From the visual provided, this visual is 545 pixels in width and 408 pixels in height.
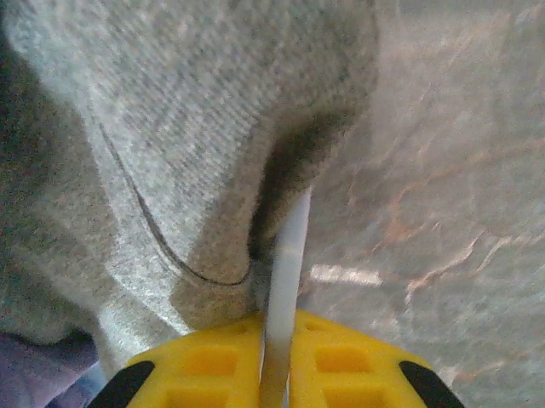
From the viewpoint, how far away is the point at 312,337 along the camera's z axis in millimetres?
73

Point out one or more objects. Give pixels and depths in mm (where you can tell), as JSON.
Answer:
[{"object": "trousers", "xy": [170, 153]}, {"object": "thin basket wall", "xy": [285, 255], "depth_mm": 78}]

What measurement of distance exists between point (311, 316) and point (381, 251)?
0.077 m

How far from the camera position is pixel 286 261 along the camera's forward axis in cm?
7.7

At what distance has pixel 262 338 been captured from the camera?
2.93 inches

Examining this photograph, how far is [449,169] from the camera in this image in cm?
13.8

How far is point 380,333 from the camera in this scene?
6.30 inches

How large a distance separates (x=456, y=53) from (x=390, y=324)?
0.121 meters

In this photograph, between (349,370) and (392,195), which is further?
(392,195)

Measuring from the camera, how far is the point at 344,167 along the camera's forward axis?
14.5cm

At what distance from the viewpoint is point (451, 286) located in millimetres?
149

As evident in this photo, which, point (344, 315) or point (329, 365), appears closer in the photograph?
point (329, 365)

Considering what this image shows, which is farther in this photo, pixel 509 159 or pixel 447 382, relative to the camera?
pixel 447 382

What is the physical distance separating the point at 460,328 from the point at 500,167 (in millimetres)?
75

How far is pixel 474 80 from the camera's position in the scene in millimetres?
129

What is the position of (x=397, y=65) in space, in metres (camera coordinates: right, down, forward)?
(0.048, -0.054, 0.132)

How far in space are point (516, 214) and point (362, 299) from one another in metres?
0.075

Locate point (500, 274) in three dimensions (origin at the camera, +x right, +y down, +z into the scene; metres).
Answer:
(0.098, 0.032, 0.144)
